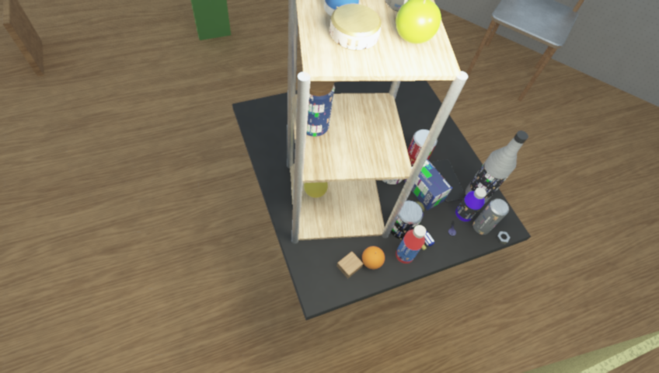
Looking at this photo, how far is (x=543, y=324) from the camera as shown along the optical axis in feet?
6.503

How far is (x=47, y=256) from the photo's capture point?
76.06 inches

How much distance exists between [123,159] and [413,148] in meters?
1.656

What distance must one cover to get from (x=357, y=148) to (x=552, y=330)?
5.214 ft

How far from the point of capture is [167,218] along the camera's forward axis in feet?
6.849

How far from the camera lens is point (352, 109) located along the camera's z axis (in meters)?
1.049

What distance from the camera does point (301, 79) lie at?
659 millimetres

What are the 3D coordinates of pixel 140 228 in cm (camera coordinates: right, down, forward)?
(-92.7, 20.7, 204.6)

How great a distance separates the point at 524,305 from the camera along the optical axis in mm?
2022

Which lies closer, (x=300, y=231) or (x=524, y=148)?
(x=300, y=231)

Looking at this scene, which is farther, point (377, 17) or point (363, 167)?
point (363, 167)

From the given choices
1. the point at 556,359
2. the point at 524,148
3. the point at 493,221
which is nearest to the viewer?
the point at 493,221

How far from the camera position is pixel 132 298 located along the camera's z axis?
1870 mm

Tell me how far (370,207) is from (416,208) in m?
0.157

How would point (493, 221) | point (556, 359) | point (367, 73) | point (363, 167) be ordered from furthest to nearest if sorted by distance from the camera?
point (556, 359) > point (493, 221) > point (363, 167) > point (367, 73)

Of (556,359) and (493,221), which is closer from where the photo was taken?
(493,221)

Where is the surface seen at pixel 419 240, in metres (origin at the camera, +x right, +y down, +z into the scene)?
(0.232, 0.140, 1.080)

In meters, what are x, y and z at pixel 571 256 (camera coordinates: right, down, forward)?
(1.269, 0.364, 2.189)

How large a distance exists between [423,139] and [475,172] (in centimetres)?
23.4

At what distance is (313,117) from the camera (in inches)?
36.58

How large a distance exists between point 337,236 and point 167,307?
3.517 feet

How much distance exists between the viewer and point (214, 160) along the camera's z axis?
90.38 inches

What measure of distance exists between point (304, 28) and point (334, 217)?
63.0cm
